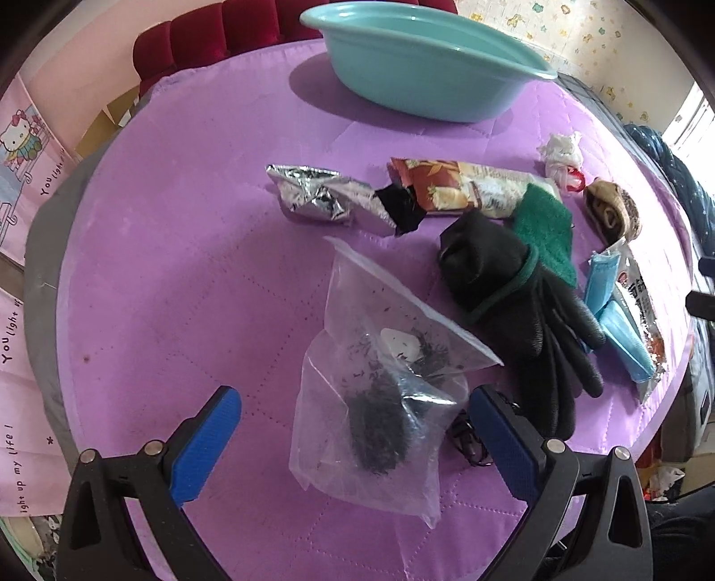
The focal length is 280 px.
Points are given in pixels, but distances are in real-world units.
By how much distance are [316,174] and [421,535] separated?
22.0 cm

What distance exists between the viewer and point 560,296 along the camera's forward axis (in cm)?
12.4

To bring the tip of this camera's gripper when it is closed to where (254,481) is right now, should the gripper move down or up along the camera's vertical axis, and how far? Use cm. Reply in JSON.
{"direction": "down", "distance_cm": 5.6}

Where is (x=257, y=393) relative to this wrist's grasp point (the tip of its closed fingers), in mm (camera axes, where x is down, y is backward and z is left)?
(9, -2, 49)

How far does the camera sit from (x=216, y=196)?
0.560ft

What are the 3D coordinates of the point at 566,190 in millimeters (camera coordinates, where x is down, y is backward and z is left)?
(-111, -181, -201)

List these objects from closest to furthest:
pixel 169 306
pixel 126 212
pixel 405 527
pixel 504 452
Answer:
pixel 504 452 → pixel 405 527 → pixel 169 306 → pixel 126 212

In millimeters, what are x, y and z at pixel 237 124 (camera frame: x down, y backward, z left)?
(-176, -201, 109)

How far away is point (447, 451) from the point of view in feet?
0.41

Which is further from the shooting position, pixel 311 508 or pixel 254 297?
pixel 254 297

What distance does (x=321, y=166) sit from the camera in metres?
0.18

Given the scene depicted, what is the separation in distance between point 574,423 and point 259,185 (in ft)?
0.86

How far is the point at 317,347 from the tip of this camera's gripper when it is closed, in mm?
23

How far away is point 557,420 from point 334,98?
32.5cm

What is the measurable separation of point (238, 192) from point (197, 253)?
53 mm

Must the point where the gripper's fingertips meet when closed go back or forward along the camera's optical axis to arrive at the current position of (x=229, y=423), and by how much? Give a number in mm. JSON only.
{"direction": "back", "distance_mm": 36}

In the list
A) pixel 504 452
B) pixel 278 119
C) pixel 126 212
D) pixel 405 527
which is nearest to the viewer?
pixel 504 452

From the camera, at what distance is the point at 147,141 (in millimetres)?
195

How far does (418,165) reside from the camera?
17.4cm

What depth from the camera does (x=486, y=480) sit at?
0.395 ft

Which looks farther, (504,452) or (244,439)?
(244,439)

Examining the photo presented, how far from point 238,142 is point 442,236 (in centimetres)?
18.6

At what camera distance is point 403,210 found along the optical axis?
135 mm

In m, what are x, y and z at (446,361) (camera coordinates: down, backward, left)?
(0.023, -0.117, -0.042)

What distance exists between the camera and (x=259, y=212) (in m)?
0.17

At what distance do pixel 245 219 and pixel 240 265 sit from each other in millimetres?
35
